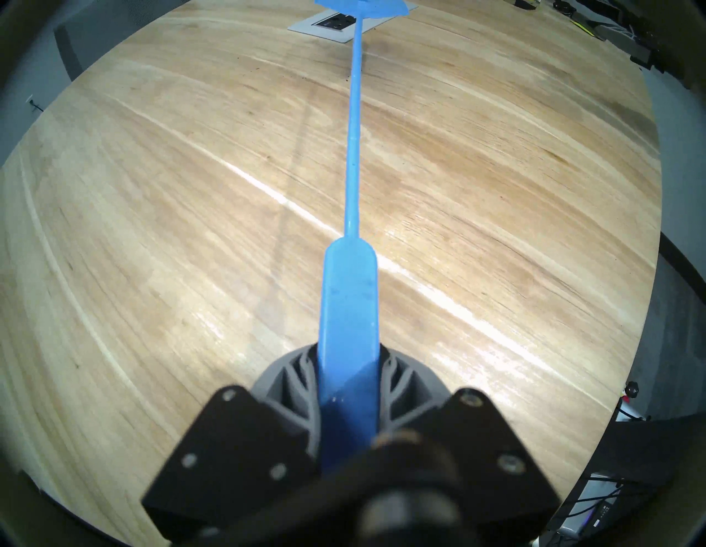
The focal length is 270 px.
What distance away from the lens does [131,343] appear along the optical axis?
0.190 meters

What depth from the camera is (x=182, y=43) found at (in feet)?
1.289

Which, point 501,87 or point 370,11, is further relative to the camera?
point 501,87

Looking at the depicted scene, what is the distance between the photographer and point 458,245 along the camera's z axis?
0.222 metres

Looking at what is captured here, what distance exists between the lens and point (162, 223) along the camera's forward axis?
0.234 meters

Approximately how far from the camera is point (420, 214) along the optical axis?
0.768ft

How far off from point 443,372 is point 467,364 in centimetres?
1.8

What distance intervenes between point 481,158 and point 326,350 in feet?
0.848

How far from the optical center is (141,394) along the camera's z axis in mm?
176

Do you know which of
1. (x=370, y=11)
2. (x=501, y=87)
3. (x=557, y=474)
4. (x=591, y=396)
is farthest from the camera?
(x=501, y=87)

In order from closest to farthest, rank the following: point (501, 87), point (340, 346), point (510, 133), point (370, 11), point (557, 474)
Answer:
1. point (340, 346)
2. point (557, 474)
3. point (370, 11)
4. point (510, 133)
5. point (501, 87)

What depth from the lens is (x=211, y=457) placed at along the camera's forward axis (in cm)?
5.6

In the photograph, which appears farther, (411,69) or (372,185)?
(411,69)

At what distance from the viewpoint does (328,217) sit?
0.233 metres

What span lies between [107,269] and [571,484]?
0.425 meters

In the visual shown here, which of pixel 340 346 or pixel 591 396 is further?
pixel 591 396

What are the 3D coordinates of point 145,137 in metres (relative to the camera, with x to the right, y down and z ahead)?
(-0.253, -0.165, 0.284)

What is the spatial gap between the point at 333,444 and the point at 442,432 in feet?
0.153

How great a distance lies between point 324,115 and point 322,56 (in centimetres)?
14.0

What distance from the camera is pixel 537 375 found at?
0.180 metres

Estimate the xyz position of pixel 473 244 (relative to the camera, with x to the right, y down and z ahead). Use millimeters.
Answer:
(104, -23, 222)

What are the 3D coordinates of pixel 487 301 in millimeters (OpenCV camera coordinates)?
(106, 23, 203)

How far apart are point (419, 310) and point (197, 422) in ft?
0.541
